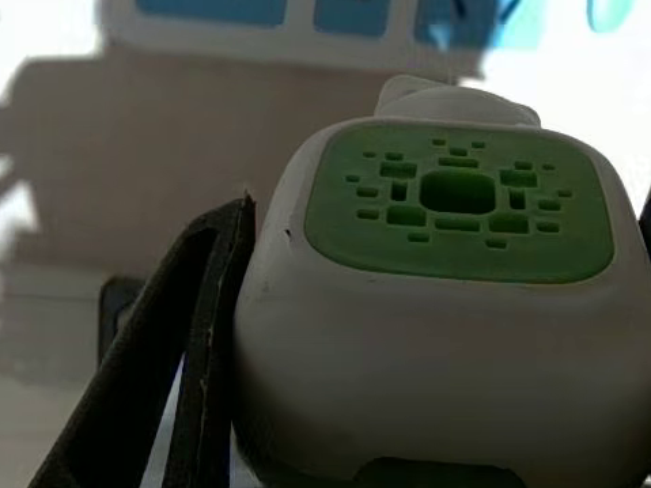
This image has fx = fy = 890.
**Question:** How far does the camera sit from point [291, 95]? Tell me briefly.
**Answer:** Estimated at 10.0 inches.

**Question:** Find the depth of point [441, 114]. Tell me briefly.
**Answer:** Looks like 4.9 inches.

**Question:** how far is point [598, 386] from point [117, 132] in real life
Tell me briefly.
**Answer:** Roughly 7.5 inches.

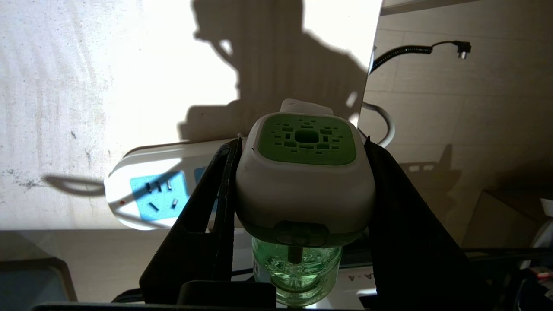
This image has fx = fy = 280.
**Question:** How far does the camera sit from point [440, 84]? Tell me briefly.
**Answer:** Estimated at 40.7 inches.

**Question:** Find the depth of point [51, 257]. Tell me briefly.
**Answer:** Looks like 43.7 inches.

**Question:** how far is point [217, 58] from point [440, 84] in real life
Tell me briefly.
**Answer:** Roughly 42.5 inches.

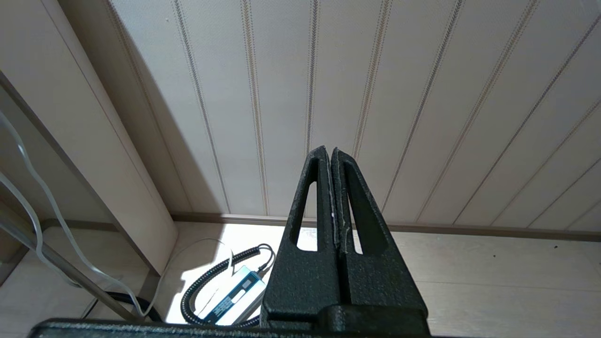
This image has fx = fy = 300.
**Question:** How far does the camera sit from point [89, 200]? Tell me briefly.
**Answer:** Estimated at 26.0 inches.

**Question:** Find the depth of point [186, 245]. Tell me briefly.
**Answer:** Looks like 29.1 inches.

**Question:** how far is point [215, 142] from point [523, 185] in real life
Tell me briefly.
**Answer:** Roughly 25.5 inches.

